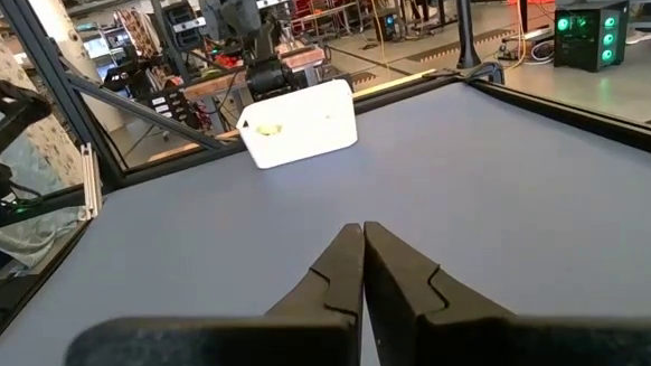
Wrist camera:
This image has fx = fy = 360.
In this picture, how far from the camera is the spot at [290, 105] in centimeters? 68.6
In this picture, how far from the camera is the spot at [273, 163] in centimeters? 61.6
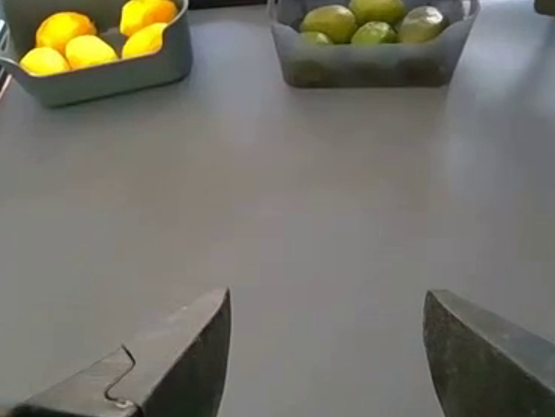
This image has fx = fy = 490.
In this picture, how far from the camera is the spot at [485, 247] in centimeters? 38.8
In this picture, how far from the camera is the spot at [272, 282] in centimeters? 39.1
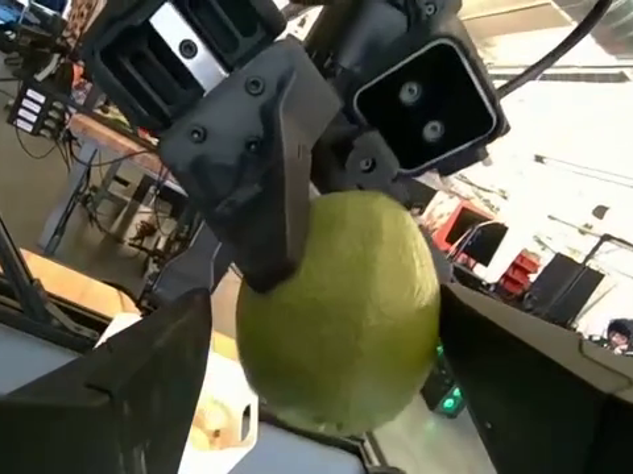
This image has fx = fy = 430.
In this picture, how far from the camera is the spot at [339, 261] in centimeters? 9.6
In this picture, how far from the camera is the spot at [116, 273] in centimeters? 217.1
